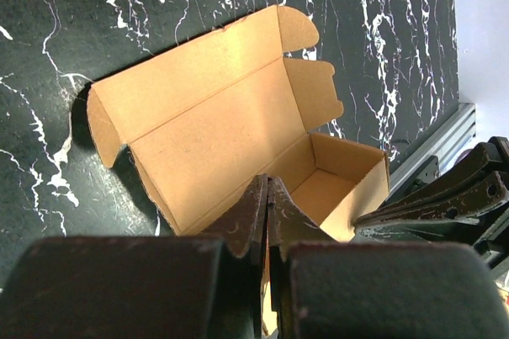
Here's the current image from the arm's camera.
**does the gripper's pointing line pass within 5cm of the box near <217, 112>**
No.

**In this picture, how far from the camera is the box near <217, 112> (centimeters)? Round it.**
29cm.

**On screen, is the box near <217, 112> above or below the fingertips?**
Above.

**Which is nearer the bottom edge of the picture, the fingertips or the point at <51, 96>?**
The fingertips.

